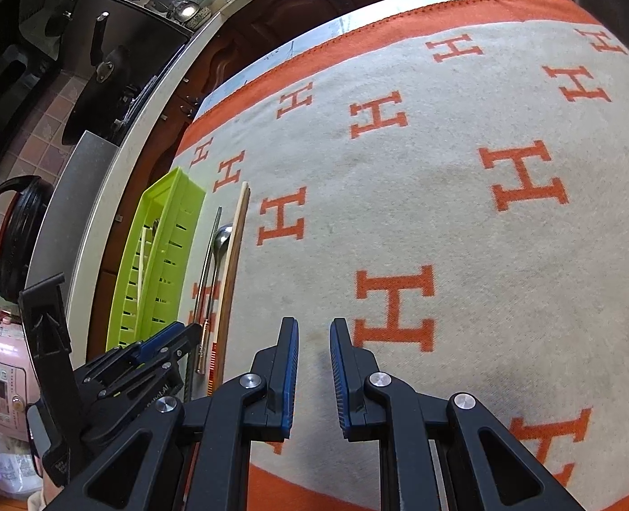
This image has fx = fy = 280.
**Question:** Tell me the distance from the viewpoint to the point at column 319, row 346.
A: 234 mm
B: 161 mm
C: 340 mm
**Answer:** B

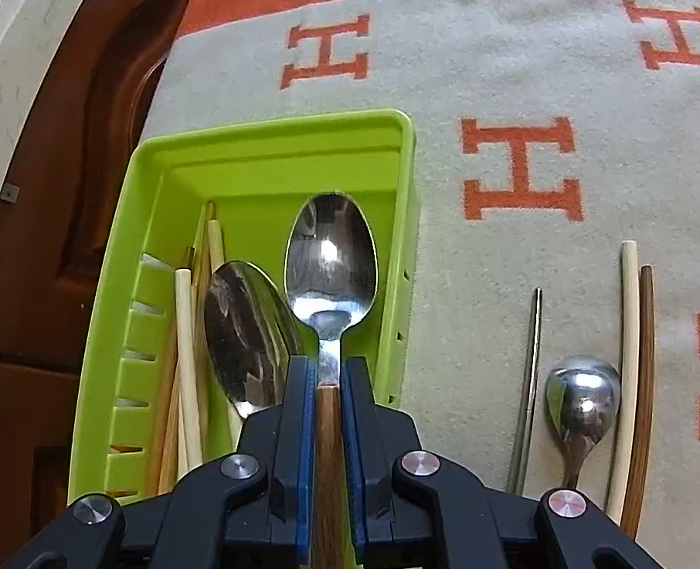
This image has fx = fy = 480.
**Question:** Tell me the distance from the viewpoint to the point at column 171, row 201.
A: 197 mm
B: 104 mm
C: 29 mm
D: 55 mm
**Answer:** A

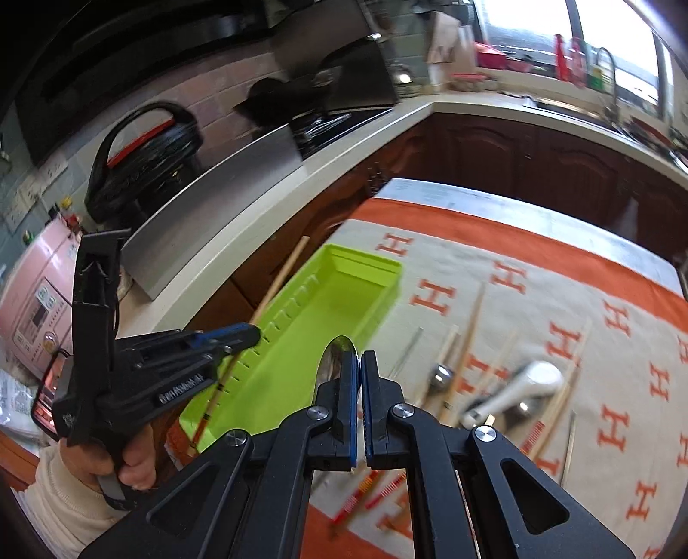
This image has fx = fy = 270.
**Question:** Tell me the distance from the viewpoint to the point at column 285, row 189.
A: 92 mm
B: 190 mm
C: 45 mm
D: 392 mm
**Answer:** D

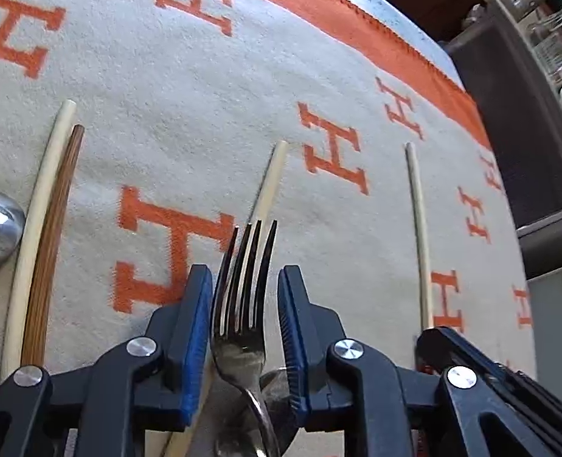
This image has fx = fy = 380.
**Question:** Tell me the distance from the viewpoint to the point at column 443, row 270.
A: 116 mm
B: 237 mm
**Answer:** B

